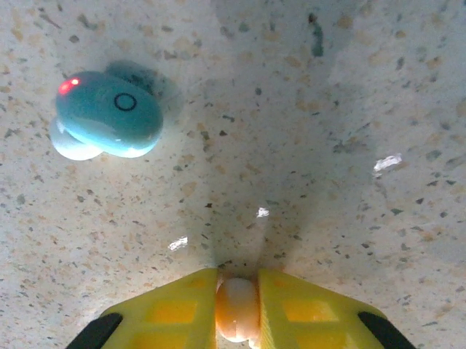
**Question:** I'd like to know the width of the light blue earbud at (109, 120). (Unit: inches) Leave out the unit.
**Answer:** 0.8

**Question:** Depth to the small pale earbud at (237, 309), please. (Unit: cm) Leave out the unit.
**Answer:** 8.2

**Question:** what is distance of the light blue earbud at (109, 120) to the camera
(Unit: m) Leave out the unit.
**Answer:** 0.055

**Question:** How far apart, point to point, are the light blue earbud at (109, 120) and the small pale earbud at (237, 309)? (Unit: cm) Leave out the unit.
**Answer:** 6.2

